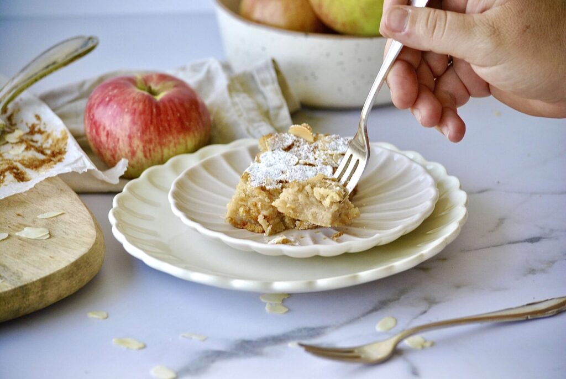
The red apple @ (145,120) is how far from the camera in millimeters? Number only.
571
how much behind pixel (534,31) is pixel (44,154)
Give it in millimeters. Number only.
110
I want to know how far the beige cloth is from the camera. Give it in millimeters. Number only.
653
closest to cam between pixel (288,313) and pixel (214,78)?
pixel (288,313)
